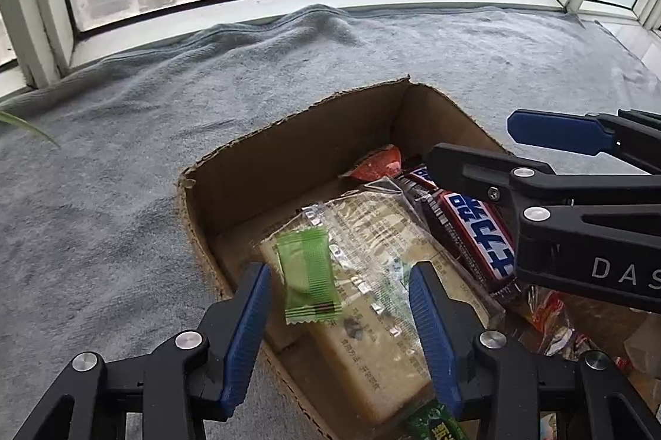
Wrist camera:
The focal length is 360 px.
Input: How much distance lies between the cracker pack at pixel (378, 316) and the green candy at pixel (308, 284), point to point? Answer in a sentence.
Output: The estimated distance from the green candy to the cracker pack is 3.4 centimeters.
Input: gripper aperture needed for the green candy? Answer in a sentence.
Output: Side to side, the width of the green candy is about 2.3 centimeters.
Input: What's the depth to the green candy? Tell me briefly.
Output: The camera depth at the green candy is 15.7 centimeters.
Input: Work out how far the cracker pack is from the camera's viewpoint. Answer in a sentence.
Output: In this image, the depth of the cracker pack is roughly 15.1 centimeters.
